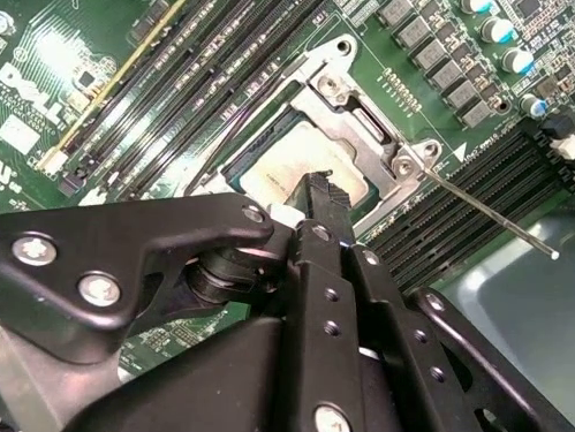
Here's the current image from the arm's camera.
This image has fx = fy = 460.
1. I'd like to know the distance between the surface at column 467, row 310 and the cpu at column 284, row 166. In cm, please.
10.7
2. Which object, the cpu at column 284, row 166 or the thin locking lever at column 489, row 213, has more distance to the camera?
cpu
3. What's the depth of the surface at column 335, row 173 in this frame? In cm, please.
18.6
4. How far back from the lens is the surface at column 254, row 187? In cm, please.
18.8
5. For the surface at column 467, row 310 and the surface at column 120, row 50, whose distance to the camera is larger?
surface at column 467, row 310
6. Determine whether the surface at column 443, row 74 is positioned farther from the camera than the surface at column 461, row 286. True or false?
false
7. Is the surface at column 172, row 180 more than 39 centimetres from where the picture was taken? True or false?
false
8. Estimate the true distance between the surface at column 461, row 286 and the thin locking lever at column 489, row 213. In cm, please.
7.8
